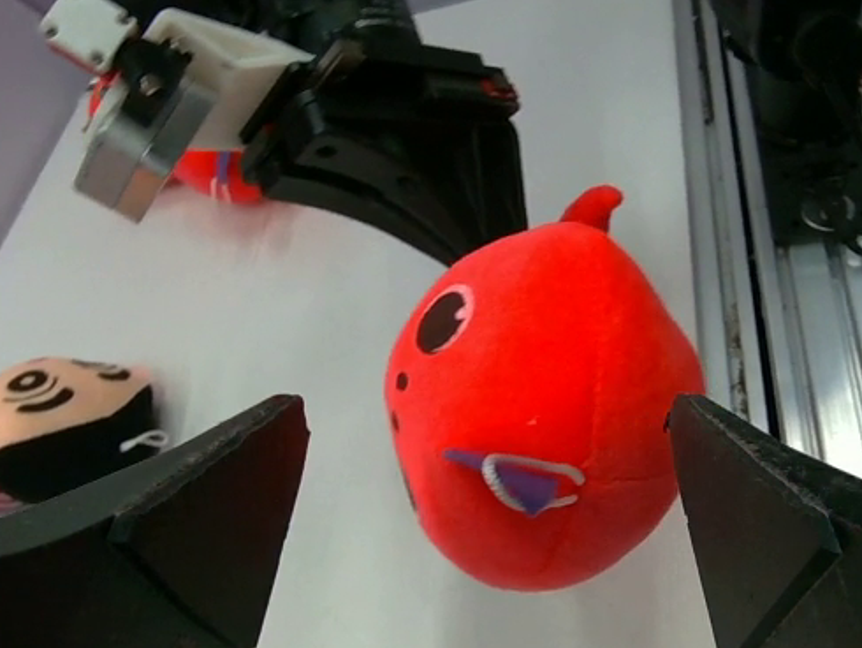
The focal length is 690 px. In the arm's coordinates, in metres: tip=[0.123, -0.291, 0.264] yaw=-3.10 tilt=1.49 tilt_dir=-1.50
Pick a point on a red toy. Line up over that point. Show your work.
Red toy: pixel (540, 365)
Where the gripper would land: (537, 468)
Gap right in the image ≈ 0.004 m
Gap up in the image ≈ 0.026 m
Image right, in the arm's axes = (cos(yaw), sin(yaw)) = (cos(-3.10), sin(-3.10)) = (-0.999, -0.042)
Image up, in the arm's axes = (-sin(yaw), cos(yaw)) = (0.042, -0.999)
Move = gap right * image right + gap up * image up = 0.004 * (-0.999, -0.042) + 0.026 * (0.042, -0.999) = (-0.003, -0.026) m
Target = tip + move = (0.123, -0.291) + (-0.003, -0.026) = (0.120, -0.317) m
Distance to move = sqrt((-0.003)^2 + (-0.026)^2) = 0.026 m
Lined up before moving (within 0.02 m)? 0.026 >= 0.02, so no
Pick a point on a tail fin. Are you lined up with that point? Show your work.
Tail fin: pixel (591, 210)
Where the gripper would land: (537, 468)
Gap right in the image ≈ 0.008 m
Gap up in the image ≈ 0.145 m
Image right, in the arm's axes = (cos(yaw), sin(yaw)) = (cos(-3.10), sin(-3.10)) = (-0.999, -0.042)
Image up, in the arm's axes = (-sin(yaw), cos(yaw)) = (0.042, -0.999)
Move = gap right * image right + gap up * image up = 0.008 * (-0.999, -0.042) + 0.145 * (0.042, -0.999) = (-0.002, -0.145) m
Target = tip + move = (0.123, -0.291) + (-0.002, -0.145) = (0.121, -0.436) m
Distance to move = sqrt((-0.002)^2 + (-0.145)^2) = 0.145 m
Lined up (within 0.02 m)? 0.145 >= 0.02, so no
